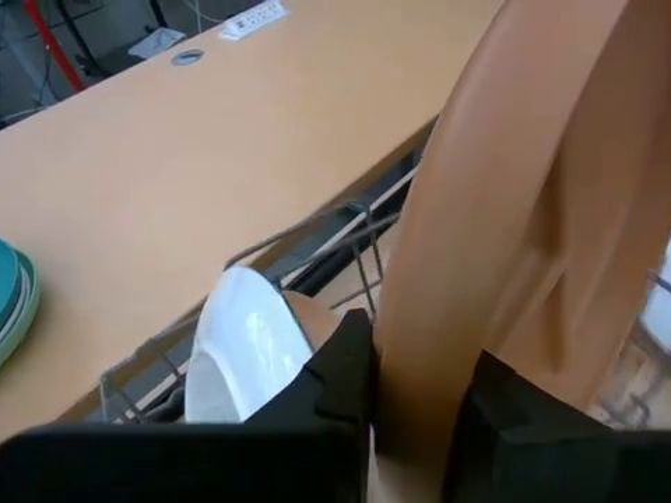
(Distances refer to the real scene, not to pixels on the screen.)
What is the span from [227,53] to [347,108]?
1.337 ft

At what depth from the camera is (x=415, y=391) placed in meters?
0.076

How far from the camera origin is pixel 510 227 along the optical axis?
0.068 m

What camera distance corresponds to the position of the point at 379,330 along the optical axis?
8.1 cm

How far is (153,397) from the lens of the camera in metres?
0.413

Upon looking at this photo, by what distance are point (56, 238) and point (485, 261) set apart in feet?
2.241

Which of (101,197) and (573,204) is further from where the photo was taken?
(101,197)

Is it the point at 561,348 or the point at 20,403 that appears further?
the point at 20,403

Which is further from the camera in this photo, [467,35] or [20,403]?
[467,35]

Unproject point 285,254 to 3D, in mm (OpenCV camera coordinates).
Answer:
(-59, 4, 535)

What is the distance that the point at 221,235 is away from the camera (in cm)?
56.6

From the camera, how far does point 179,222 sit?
0.595m

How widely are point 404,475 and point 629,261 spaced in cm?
16.7

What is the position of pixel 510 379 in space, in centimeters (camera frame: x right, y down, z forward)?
(2.7, 2.0, 6.9)

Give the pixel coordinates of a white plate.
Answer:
(243,351)

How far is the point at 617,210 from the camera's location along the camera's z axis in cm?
18.4

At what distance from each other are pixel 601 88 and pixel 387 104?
24.27 inches

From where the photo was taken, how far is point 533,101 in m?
0.066
